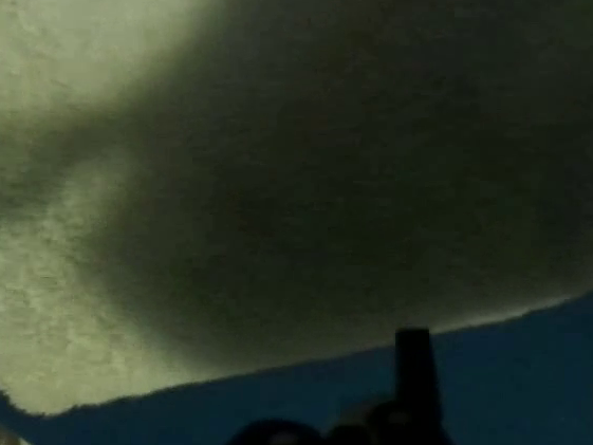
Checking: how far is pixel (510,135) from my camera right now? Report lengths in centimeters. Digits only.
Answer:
16.7
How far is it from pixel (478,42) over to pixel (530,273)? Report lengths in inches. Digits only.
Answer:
2.3
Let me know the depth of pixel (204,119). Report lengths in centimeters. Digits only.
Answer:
17.2
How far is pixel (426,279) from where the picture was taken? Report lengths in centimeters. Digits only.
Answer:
18.7
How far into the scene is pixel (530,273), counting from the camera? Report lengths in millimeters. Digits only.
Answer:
182
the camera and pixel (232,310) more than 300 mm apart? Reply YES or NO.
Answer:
NO.
